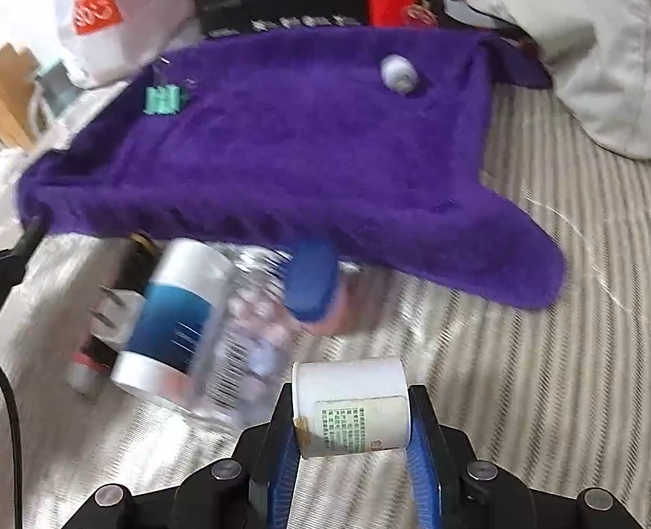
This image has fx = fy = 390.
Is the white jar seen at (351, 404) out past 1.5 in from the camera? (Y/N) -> Y
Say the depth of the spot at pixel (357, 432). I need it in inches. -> 3.7
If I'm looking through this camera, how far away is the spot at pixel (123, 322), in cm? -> 17.0
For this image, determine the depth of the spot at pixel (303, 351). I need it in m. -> 0.172
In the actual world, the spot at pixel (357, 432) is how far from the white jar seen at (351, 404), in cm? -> 0.8
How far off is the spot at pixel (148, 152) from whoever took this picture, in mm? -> 292
